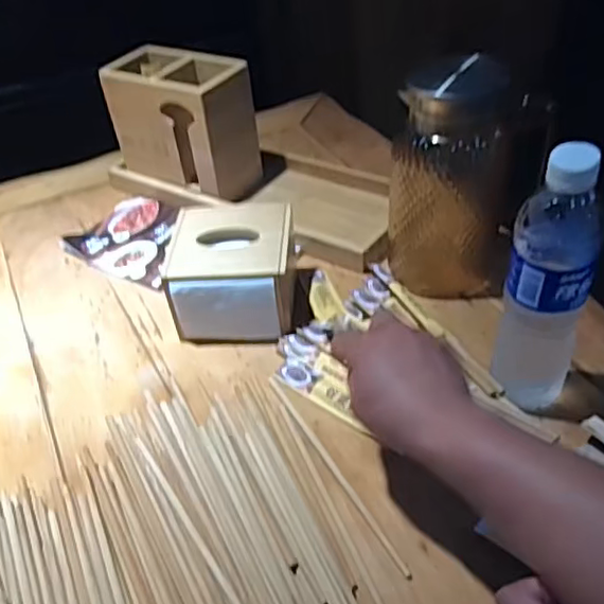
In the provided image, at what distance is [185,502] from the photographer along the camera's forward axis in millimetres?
489

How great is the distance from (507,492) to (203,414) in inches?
11.90

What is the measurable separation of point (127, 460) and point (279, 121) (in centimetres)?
70.0

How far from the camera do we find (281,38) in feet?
5.69

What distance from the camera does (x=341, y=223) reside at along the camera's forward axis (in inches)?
31.02

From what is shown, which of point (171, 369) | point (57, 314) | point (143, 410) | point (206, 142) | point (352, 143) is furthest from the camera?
point (352, 143)

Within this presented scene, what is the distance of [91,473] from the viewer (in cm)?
52.1

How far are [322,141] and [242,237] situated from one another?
38.6cm

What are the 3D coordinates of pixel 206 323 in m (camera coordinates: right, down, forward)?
(-0.097, 0.024, 0.643)

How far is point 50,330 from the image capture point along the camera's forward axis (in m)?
0.70

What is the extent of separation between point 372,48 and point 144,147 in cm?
86.5

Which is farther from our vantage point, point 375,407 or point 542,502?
point 375,407

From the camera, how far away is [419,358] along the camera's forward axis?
42.4 centimetres

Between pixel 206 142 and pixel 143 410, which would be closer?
pixel 143 410

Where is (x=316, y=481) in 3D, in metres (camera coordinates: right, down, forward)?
(0.011, 0.149, 0.513)

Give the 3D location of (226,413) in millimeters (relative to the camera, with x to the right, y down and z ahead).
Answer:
(-69, 103, 570)

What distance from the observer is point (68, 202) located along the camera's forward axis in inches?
36.66

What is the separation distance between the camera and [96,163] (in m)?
1.05

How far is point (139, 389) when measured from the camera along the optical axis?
0.61 meters

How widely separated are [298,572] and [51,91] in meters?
1.49

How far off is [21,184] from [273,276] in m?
0.60

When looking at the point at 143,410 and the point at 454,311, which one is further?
the point at 454,311

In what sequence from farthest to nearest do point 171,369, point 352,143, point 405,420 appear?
point 352,143
point 171,369
point 405,420
